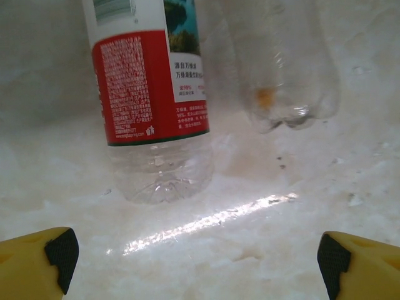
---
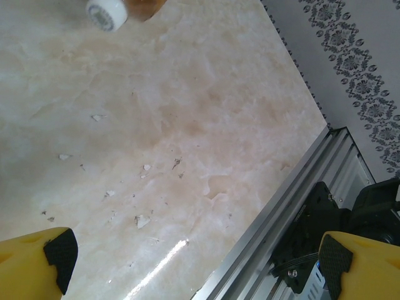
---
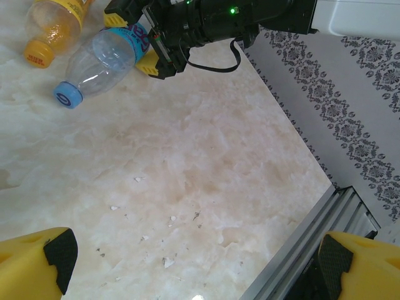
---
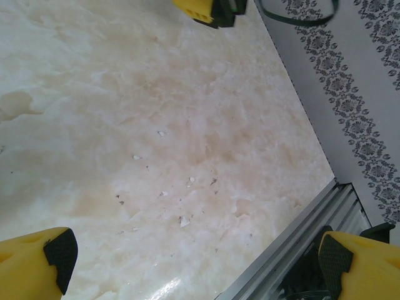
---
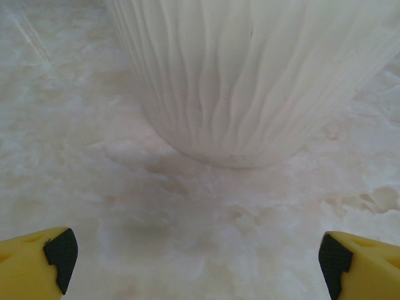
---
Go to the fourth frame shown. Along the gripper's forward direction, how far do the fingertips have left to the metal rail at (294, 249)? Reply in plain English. 24 centimeters ahead.
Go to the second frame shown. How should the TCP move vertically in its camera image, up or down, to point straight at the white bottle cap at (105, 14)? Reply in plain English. The answer is up.
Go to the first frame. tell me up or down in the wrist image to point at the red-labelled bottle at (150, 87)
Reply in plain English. That's a move up.
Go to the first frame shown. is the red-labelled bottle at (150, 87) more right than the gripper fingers no
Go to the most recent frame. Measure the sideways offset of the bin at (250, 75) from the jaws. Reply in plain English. That's 3 centimeters right.
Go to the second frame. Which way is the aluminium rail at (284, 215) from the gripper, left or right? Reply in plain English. right
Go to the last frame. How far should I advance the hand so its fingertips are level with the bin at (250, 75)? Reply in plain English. 6 centimeters ahead.
